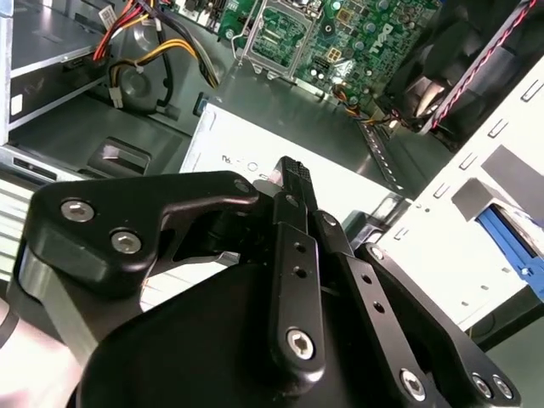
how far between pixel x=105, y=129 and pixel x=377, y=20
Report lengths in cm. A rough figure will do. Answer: 26 cm.
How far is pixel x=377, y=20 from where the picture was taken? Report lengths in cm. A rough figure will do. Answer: 29 cm.
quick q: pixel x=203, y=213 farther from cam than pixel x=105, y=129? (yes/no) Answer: No.
